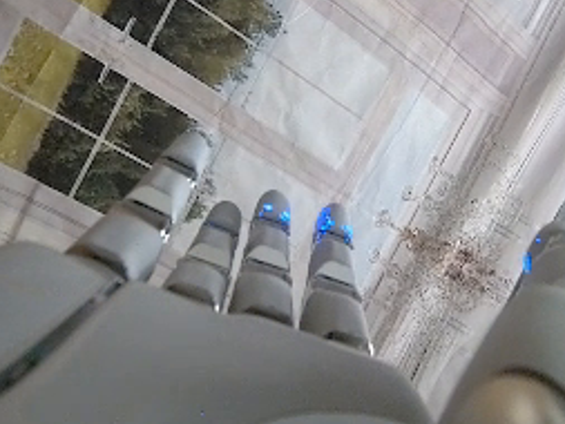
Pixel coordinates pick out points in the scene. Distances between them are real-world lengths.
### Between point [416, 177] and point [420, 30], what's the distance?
~195 mm

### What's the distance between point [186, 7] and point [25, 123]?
~227 mm

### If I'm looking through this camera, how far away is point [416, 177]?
~729 mm

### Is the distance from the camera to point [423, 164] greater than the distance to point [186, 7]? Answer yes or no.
yes

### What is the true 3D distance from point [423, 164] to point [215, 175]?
~306 mm

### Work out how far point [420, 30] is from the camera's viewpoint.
~678 mm

